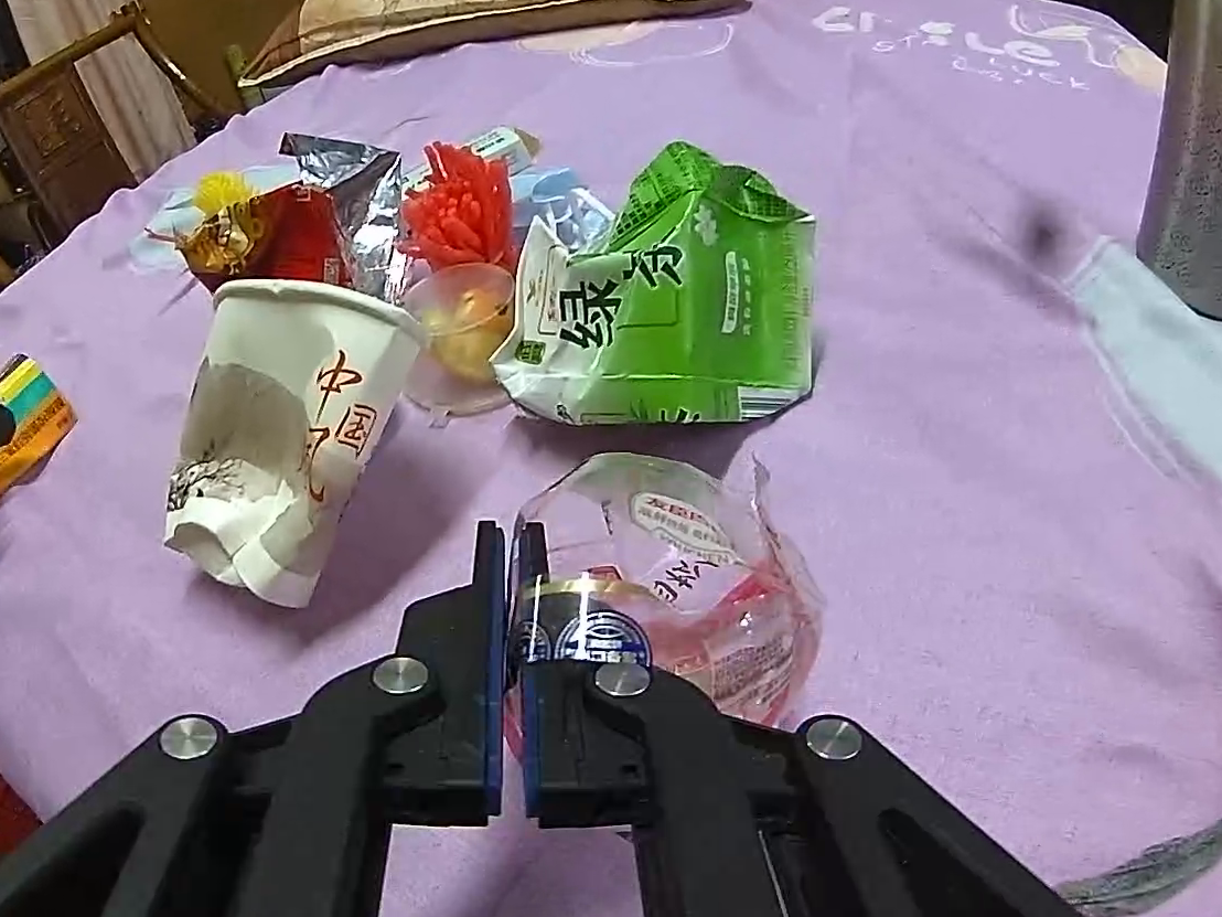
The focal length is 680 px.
Operator: If you pull the crumpled paper cup located at (288, 427) toward the centre of the photo, on which side of it are you, left or right?
Robot: Right
Operator: If the red foil bag located at (299, 234) were pushed sideways toward the image's middle, would it go right or left?
Robot: Right
